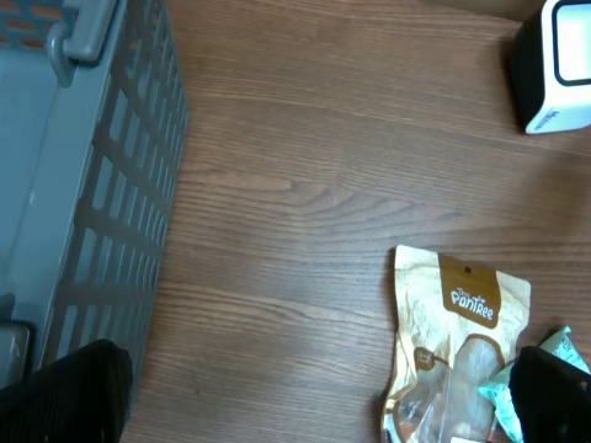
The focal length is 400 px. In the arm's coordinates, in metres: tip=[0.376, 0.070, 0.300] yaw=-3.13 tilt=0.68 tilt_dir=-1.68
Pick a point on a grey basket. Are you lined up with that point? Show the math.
Grey basket: at (53, 127)
Where the gripper would land if lowered vertically: (283, 324)
Error right in the picture ≈ -0.100 m
Error up in the picture ≈ 0.082 m
Picture right, in the arm's axes = (cos(yaw), sin(yaw)) = (cos(-3.13), sin(-3.13)) = (-1.000, -0.012)
Picture up, in the arm's axes = (-sin(yaw), cos(yaw)) = (0.012, -1.000)
Move = error right × picture right + error up × picture up = -0.100 × (-1.000, -0.012) + 0.082 × (0.012, -1.000) = (0.101, -0.081) m
New position = tip + move = (0.376, 0.070) + (0.101, -0.081) = (0.477, -0.011) m
Length of the move = √(0.101² + (-0.081)²) = 0.129 m
Lined up (within 0.02 m)? 0.129 ≥ 0.02, so no
